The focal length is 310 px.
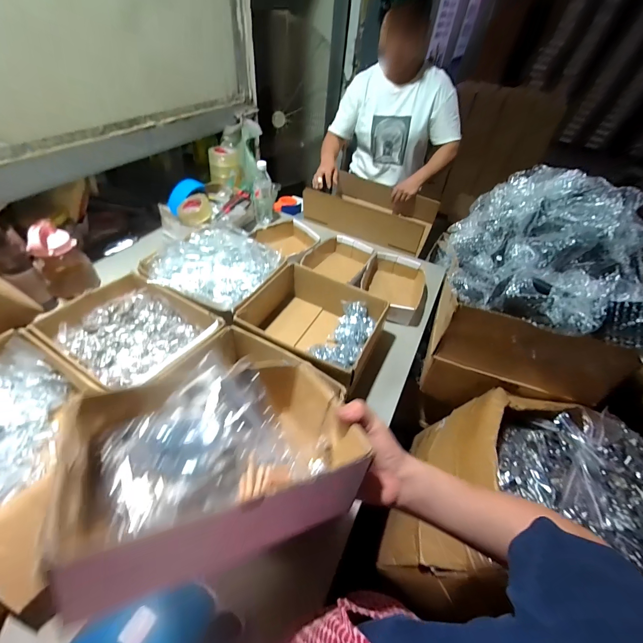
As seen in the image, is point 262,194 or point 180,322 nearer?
point 180,322

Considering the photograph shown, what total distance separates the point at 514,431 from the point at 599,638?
1.678ft

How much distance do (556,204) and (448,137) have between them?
83.3 cm

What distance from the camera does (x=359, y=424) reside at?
0.337 meters

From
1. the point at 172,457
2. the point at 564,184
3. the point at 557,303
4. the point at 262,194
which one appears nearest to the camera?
the point at 172,457

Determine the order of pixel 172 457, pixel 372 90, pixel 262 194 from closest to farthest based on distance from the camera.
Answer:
1. pixel 172 457
2. pixel 262 194
3. pixel 372 90

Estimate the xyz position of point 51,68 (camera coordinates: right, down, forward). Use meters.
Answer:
(-0.612, -0.575, 0.701)

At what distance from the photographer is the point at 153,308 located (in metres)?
0.774

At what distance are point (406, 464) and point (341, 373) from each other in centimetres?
28.6

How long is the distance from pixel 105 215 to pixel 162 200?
0.912ft

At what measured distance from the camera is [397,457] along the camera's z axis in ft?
1.135

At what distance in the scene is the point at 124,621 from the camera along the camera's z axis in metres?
0.417

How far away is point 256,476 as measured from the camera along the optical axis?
28.4 centimetres

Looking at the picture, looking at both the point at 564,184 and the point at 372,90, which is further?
the point at 372,90

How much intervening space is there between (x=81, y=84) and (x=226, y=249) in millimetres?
522

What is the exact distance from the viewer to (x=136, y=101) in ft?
2.909

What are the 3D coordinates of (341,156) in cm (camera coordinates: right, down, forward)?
(14.1, -117.4, 220.0)

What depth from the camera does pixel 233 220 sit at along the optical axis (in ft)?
3.584

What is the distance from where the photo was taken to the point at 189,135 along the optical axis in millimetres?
1069

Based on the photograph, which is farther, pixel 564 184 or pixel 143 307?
pixel 143 307

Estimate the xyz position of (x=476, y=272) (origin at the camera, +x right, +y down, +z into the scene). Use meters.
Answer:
(0.323, -0.102, 0.645)

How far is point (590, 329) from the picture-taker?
529mm

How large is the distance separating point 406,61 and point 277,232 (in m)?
0.854
